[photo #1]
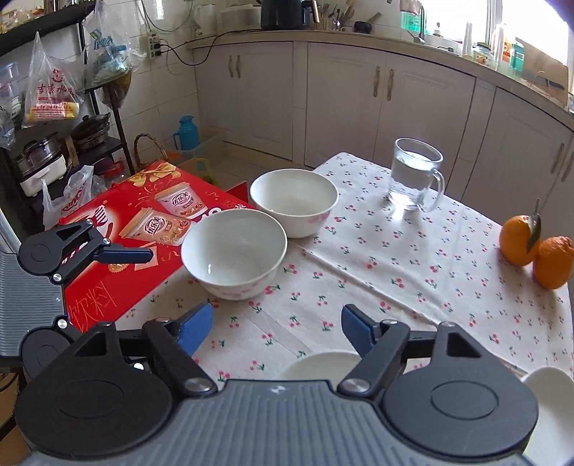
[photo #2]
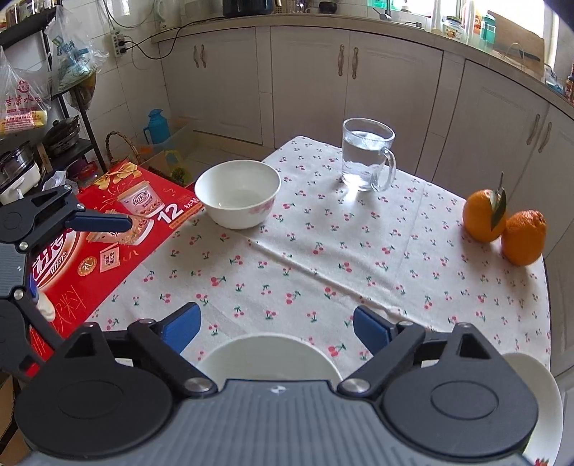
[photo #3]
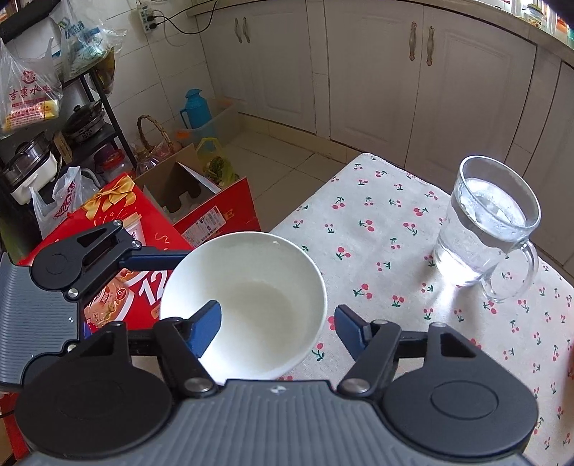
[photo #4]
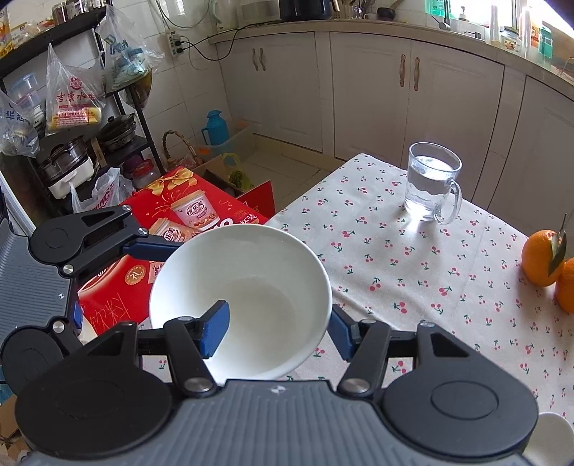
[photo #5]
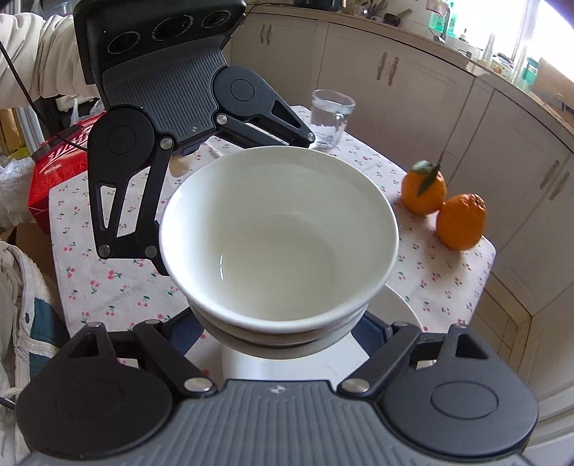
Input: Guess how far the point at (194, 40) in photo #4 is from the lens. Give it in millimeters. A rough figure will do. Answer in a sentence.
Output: The camera sees the point at (194, 40) in photo #4 at a depth of 1205 mm.
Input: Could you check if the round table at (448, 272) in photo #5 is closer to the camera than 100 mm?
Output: No.
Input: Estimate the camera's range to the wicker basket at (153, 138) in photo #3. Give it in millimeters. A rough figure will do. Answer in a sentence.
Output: The wicker basket at (153, 138) in photo #3 sits 1333 mm from the camera.
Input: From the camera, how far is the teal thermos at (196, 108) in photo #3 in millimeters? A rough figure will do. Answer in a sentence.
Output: The depth of the teal thermos at (196, 108) in photo #3 is 1219 mm.
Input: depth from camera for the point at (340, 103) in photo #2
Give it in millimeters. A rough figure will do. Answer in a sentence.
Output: The depth of the point at (340, 103) in photo #2 is 1032 mm.
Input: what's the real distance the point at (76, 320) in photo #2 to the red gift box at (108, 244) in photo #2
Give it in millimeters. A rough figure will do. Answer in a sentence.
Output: In the real scene, the point at (76, 320) in photo #2 and the red gift box at (108, 244) in photo #2 are separated by 143 mm, point to point.
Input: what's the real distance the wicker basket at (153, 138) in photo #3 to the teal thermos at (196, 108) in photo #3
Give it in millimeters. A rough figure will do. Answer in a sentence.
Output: From the wicker basket at (153, 138) in photo #3 to the teal thermos at (196, 108) in photo #3 it is 330 mm.
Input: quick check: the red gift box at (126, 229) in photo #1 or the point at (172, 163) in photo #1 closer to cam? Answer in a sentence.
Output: Between the red gift box at (126, 229) in photo #1 and the point at (172, 163) in photo #1, the lens is nearest to the red gift box at (126, 229) in photo #1.
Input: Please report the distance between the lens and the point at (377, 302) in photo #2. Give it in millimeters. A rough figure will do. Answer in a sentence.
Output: Relative to the camera, the point at (377, 302) in photo #2 sits at a depth of 276 mm.
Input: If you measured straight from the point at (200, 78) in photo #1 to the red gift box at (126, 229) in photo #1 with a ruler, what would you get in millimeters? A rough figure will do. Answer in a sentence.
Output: The vector from the point at (200, 78) in photo #1 to the red gift box at (126, 229) in photo #1 has a length of 1523 mm.
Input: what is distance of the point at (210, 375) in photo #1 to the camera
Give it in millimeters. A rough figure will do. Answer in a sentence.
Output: Seen from the camera, the point at (210, 375) in photo #1 lies at a depth of 220 mm.
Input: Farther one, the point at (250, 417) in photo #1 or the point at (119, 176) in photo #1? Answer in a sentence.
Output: As for the point at (250, 417) in photo #1 and the point at (119, 176) in photo #1, the farther away is the point at (119, 176) in photo #1.
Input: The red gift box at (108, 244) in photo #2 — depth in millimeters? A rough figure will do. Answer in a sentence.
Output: The estimated depth of the red gift box at (108, 244) in photo #2 from the camera is 378 mm.
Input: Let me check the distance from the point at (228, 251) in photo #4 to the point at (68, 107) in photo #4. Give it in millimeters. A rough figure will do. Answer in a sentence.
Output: The distance separating the point at (228, 251) in photo #4 and the point at (68, 107) in photo #4 is roughly 1086 mm.
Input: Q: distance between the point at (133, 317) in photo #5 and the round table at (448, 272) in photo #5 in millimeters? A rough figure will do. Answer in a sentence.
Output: The point at (133, 317) in photo #5 and the round table at (448, 272) in photo #5 are 405 mm apart.
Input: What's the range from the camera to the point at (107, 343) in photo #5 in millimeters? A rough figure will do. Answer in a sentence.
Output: Relative to the camera, the point at (107, 343) in photo #5 sits at a depth of 69 mm.
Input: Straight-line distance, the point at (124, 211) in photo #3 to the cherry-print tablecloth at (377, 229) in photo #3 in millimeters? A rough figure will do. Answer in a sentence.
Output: Taking depth into account, the point at (124, 211) in photo #3 and the cherry-print tablecloth at (377, 229) in photo #3 are 355 mm apart.
